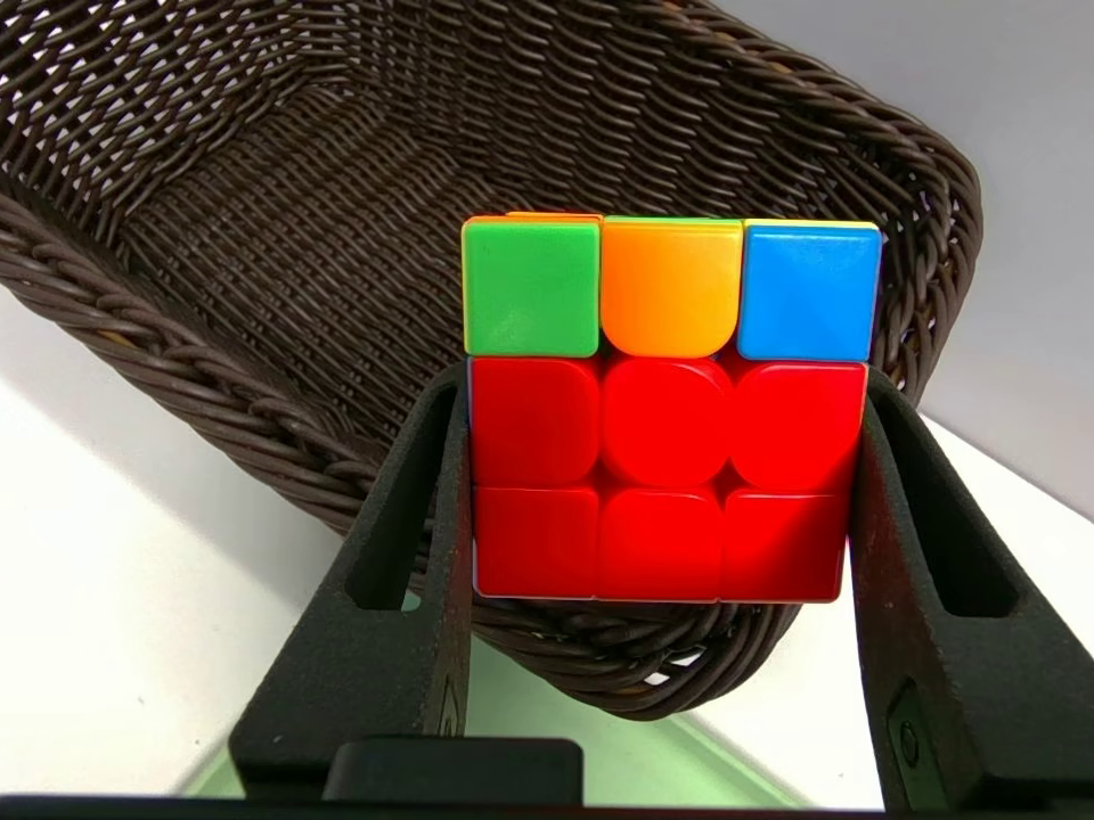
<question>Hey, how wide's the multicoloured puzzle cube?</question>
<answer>around 6.0cm</answer>
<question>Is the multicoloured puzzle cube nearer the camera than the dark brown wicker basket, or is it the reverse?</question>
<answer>the multicoloured puzzle cube</answer>
